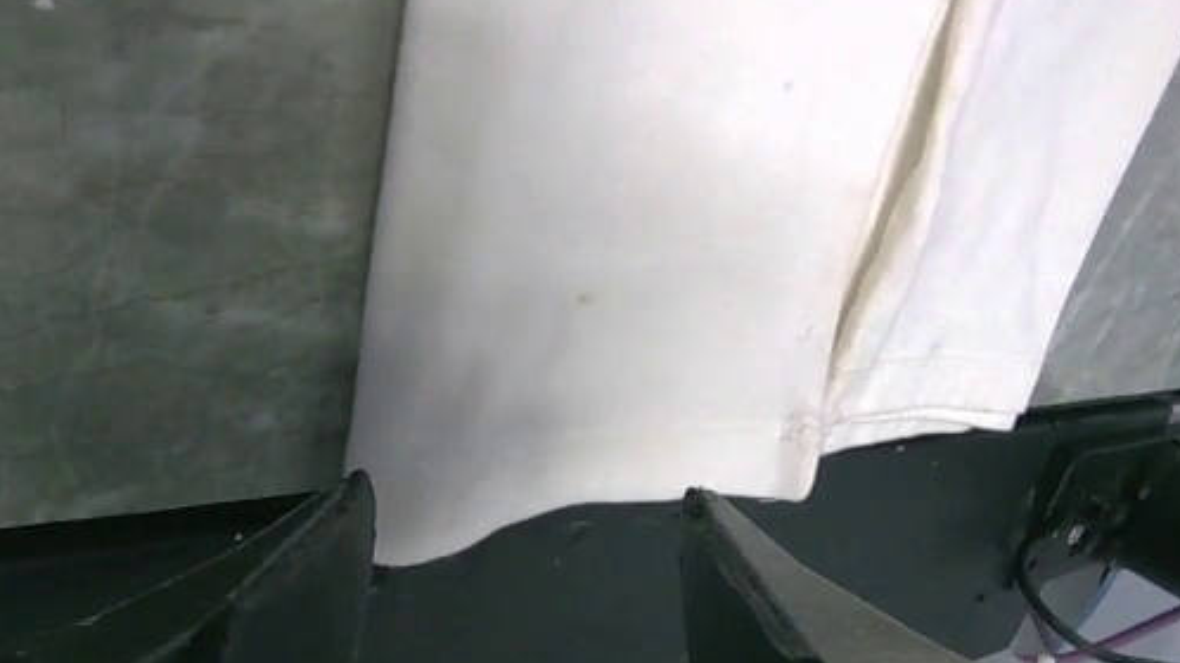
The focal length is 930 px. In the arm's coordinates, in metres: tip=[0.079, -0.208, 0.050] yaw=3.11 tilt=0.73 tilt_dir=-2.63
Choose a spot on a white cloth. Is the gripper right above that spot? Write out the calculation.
White cloth: pixel (773, 103)
Where the gripper would land: (418, 408)
Gap right in the picture ~ 0.089 m
Gap up in the picture ~ 0.045 m
Picture right, in the arm's axes = (cos(yaw), sin(yaw)) = (cos(3.11), sin(3.11)) = (-1.000, 0.032)
Picture up, in the arm's axes = (-sin(yaw), cos(yaw)) = (-0.032, -1.000)
Move = gap right * picture right + gap up * picture up = 0.089 * (-1.000, 0.032) + 0.045 * (-0.032, -1.000) = (-0.090, -0.042) m
Target = tip + move = (0.079, -0.208) + (-0.090, -0.042) = (-0.011, -0.250) m
Distance to move = sqrt((-0.090)**2 + (-0.042)**2) = 0.099 m
Lined up (within 0.02 m)? 0.099 >= 0.02, so no
